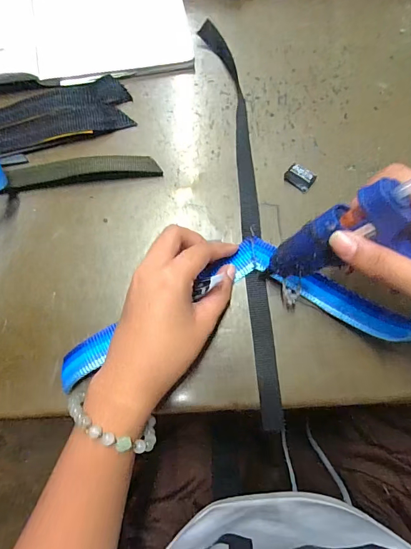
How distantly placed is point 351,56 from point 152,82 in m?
0.194

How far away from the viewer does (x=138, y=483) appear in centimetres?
39.9

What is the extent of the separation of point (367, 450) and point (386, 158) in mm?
321

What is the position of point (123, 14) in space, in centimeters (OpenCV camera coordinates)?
(-8.0, -25.4, 35.3)

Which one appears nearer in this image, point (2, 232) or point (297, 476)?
point (2, 232)

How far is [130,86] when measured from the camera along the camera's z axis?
33.7cm

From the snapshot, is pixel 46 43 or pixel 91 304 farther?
pixel 46 43

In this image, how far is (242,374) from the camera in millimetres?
283

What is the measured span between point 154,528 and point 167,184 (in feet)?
1.146

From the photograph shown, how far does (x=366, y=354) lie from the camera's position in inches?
11.35

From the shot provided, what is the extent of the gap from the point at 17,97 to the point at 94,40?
0.090m

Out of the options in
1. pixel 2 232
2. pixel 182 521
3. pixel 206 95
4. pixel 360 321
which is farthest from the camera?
pixel 182 521

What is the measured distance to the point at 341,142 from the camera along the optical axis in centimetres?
33.0

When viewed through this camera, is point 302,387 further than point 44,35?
No

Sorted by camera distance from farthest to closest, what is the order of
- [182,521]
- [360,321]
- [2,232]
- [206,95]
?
[182,521] > [206,95] > [2,232] > [360,321]

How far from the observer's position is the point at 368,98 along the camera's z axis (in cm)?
34.1

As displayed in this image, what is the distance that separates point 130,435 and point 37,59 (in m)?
0.332

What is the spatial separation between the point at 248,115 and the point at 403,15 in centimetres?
19.9

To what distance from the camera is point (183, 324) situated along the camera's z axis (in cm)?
24.1

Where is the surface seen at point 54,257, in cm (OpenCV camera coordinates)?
(-12.6, -1.4, 30.1)

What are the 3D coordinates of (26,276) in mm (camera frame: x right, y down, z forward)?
(-147, 2, 297)

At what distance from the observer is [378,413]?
44.6 cm

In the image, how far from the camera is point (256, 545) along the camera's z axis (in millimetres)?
296
